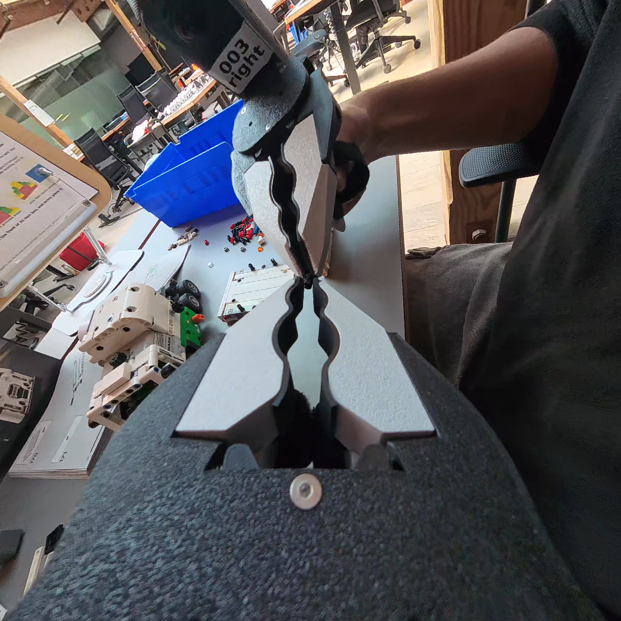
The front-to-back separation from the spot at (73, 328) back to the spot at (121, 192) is 398.0 centimetres.
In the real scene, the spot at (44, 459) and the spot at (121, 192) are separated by 556.2 centimetres, point to point.
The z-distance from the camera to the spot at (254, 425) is 6.7 centimetres.
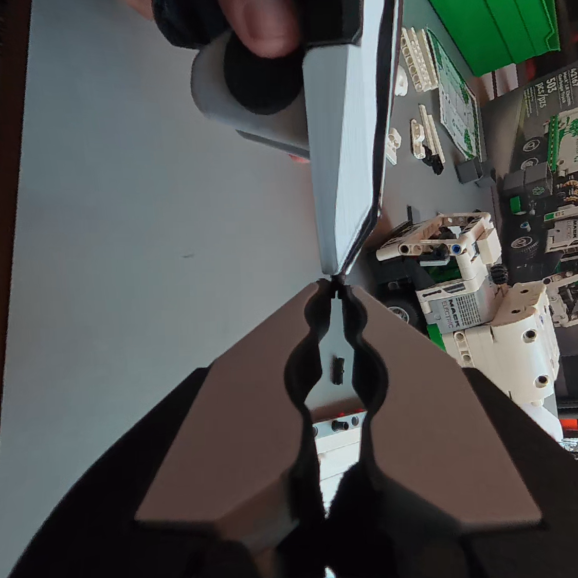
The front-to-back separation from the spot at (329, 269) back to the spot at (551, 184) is 35.7 centimetres.
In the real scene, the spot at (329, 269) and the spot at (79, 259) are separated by 8.8 centimetres, point to point.
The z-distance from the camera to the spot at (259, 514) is 6.4 centimetres.
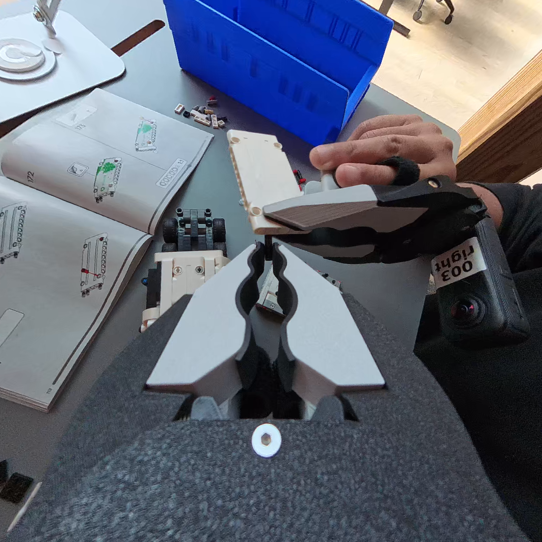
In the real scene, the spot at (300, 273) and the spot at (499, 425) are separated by 28.5 centimetres, point to point.
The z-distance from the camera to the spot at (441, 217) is 16.0 centimetres.
